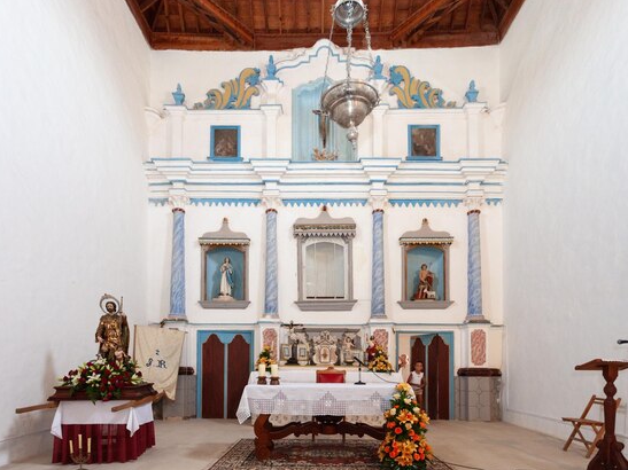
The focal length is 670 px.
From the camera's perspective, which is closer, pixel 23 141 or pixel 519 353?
pixel 23 141

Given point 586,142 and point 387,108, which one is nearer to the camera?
point 586,142

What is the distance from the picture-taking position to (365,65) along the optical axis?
14.7m

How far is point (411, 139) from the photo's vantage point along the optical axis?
14.5 m

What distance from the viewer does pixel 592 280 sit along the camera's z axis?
30.8ft

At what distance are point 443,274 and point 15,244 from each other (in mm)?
8545

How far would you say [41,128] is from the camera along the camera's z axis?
29.7 ft

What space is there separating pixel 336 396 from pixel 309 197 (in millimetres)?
6523

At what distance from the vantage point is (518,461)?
834 centimetres

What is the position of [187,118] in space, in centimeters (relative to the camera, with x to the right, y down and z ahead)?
(-274, -252, 1460)

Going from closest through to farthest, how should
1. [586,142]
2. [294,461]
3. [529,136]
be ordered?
1. [294,461]
2. [586,142]
3. [529,136]

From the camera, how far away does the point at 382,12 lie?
1491 centimetres

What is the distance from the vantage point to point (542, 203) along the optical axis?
11.5 metres

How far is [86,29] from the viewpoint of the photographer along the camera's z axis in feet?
35.6

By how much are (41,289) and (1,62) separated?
116 inches

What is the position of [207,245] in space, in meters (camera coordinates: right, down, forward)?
(-2.21, 0.23, 13.95)

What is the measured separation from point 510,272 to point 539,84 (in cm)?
369

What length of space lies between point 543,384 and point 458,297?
114 inches

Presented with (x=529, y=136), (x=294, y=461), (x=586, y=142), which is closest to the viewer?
(x=294, y=461)

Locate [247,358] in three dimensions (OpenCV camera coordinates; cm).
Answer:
(-136, 251, 1373)

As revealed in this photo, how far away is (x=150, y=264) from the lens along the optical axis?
14007mm

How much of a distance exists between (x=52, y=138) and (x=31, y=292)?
219 centimetres

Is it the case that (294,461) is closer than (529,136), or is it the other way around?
(294,461)
